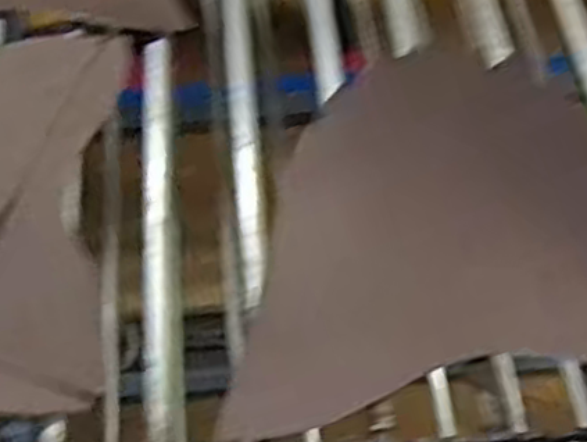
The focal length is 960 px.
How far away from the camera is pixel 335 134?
68.0 cm

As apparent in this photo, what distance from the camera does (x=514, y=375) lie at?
50.6 cm

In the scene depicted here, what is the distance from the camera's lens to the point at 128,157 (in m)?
0.60

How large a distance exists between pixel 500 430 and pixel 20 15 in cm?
43.1

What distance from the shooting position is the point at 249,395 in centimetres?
51.3

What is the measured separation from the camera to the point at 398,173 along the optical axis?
658 mm

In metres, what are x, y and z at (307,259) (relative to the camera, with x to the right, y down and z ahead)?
(0.008, 0.024, 0.603)

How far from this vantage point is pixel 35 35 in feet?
2.18

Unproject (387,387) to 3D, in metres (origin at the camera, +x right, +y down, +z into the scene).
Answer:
(0.049, 0.088, 0.511)

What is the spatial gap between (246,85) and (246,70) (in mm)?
17

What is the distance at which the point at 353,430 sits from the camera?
1.621 feet

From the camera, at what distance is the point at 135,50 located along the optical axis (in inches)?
25.33

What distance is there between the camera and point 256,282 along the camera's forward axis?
54.7 cm

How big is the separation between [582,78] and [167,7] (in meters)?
0.28

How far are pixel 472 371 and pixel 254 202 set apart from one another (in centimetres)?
16.4

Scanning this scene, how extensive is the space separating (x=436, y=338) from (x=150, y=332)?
0.15 meters

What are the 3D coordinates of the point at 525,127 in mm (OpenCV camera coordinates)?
(147, -59, 635)
